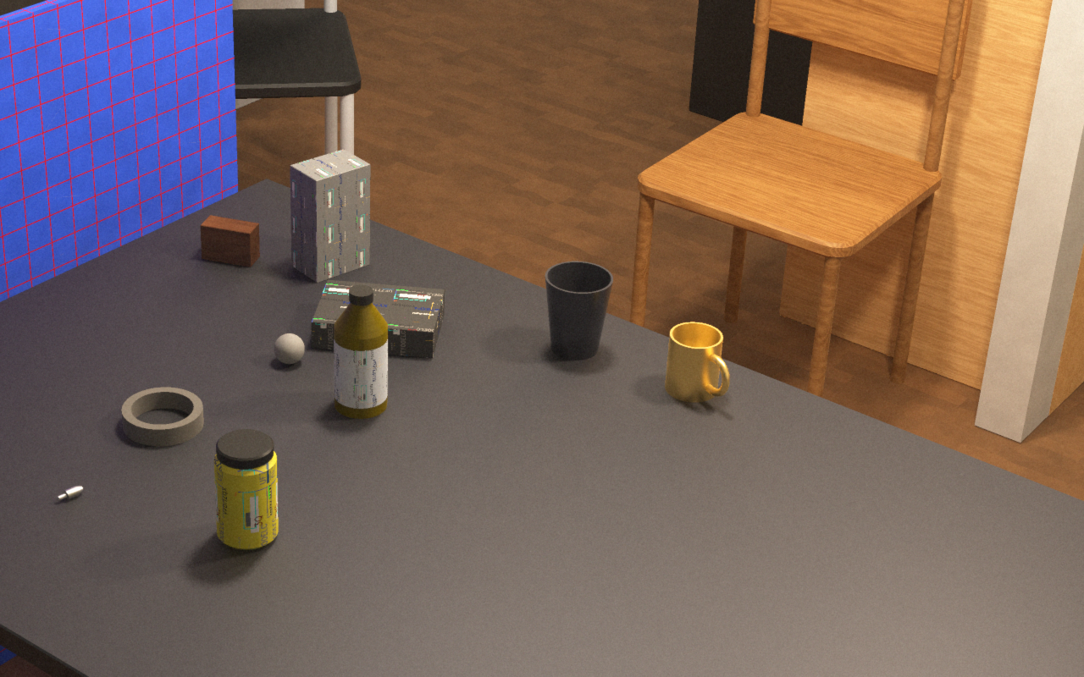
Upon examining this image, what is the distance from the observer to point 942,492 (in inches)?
95.45

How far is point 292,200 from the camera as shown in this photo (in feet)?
9.155

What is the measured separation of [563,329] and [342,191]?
384mm

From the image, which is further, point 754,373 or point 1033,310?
point 1033,310

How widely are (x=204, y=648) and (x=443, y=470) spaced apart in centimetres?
42.5

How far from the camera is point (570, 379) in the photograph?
2613 mm

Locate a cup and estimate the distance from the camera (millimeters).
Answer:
(577, 307), 2605 millimeters

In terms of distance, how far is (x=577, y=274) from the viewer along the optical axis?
2.673m

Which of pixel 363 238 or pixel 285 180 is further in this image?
pixel 285 180

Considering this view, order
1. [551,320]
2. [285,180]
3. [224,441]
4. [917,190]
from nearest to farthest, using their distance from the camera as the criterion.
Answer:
[224,441]
[551,320]
[917,190]
[285,180]

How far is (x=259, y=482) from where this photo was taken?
2211 mm

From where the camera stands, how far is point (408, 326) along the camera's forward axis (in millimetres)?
2632

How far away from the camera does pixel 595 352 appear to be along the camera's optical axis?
2.669 meters

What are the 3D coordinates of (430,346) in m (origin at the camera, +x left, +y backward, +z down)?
(0.146, -2.634, 0.011)

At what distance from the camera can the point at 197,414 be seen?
245.3 cm

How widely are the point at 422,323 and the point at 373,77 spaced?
2612mm

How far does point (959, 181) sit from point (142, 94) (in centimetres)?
161.9

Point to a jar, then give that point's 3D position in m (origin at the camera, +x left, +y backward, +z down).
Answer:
(246, 489), at (0.326, -2.209, 0.167)

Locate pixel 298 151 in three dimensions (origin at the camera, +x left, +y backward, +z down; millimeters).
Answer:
(576, -4745, -444)
